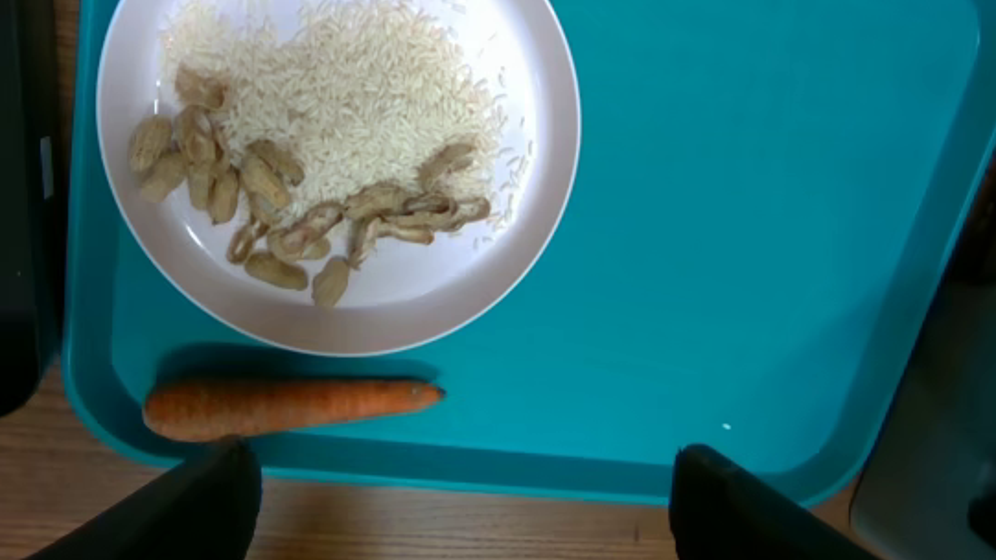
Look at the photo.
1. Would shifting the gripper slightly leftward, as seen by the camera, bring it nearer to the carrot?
yes
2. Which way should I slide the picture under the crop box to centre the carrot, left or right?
right
